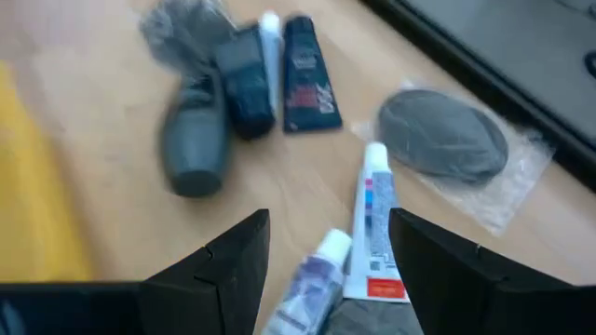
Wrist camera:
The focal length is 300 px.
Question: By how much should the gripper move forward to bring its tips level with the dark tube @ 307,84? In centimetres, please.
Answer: The dark tube @ 307,84: 15 centimetres.

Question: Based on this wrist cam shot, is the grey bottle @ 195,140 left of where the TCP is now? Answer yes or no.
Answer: yes

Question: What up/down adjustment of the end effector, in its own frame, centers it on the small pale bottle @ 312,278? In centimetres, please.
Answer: Move 6 centimetres down.

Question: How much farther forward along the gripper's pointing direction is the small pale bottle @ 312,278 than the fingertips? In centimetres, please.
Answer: Approx. 4 centimetres.

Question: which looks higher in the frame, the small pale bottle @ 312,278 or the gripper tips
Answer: The gripper tips are higher in the frame.

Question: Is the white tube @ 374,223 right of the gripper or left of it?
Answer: Right, judging by the image.

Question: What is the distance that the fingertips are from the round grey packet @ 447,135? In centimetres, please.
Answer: The gap is 16 centimetres.

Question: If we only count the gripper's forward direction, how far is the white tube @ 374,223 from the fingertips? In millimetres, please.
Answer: Approx. 65 millimetres.

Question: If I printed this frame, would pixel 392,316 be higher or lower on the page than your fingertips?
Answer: In the frame, pixel 392,316 appears lower than the fingertips.

